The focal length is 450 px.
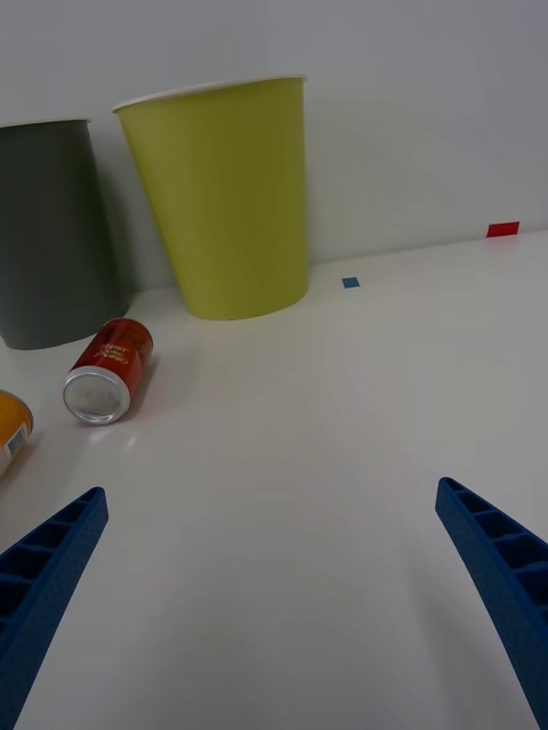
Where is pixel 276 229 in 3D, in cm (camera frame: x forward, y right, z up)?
(47.5, 0.5, 14.5)

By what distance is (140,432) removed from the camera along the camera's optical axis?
341 millimetres

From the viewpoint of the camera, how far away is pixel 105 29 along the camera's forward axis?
0.510 meters

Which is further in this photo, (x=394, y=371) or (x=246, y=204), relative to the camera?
(x=246, y=204)

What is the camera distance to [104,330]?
15.56 inches

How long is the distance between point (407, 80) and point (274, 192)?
25.9cm

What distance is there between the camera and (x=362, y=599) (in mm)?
198

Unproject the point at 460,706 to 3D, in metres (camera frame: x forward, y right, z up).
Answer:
(0.158, 0.067, -0.121)

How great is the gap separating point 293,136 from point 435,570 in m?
0.410

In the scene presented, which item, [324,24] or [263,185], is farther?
[324,24]

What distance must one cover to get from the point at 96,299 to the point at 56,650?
0.414m

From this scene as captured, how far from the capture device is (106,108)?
0.551 meters

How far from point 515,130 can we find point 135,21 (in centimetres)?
49.0

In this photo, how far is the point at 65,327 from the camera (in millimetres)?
523

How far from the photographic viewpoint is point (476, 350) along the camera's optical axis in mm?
373

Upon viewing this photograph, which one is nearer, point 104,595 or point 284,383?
point 104,595

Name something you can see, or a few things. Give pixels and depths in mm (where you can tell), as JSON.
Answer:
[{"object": "short red can", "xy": [107, 370], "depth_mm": 336}, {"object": "gray bin", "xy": [47, 251], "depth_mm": 478}, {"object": "taller orange-topped can", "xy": [11, 428]}, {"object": "light green bin", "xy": [225, 205], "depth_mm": 446}]

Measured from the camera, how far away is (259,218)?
0.460 metres
